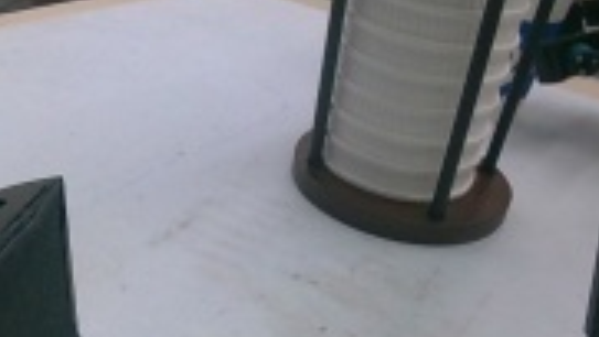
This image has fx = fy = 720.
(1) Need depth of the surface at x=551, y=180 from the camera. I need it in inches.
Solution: 15.9 in or so.
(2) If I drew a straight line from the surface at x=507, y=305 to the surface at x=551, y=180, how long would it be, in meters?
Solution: Estimated: 0.136 m.
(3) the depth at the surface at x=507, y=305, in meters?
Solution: Maybe 0.289 m.
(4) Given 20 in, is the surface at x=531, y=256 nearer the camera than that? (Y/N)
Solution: Y
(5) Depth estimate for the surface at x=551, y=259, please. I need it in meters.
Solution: Roughly 0.326 m.
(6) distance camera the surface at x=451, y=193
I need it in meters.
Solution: Somewhere near 0.330 m.
